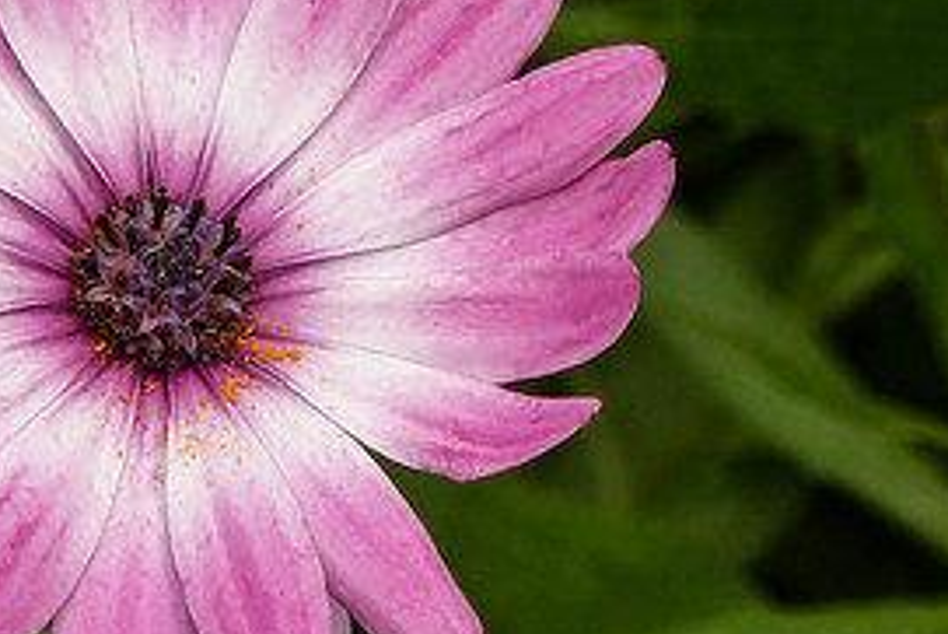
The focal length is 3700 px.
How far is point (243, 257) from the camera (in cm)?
24.9
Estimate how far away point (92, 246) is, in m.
0.247
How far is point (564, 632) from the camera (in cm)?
31.4
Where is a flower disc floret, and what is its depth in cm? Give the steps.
Pixel: (166, 285)
Edges: (85, 243), (253, 327)
Span in pixels = sqrt((253 - 85)^2 + (327 - 243)^2) = 188 px
Real span: about 1.2 cm
Depth = focal length * real span / span in pixels = 3700 * 1.2 / 188 = 23.6 cm
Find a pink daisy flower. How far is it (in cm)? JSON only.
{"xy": [155, 236], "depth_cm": 24.4}
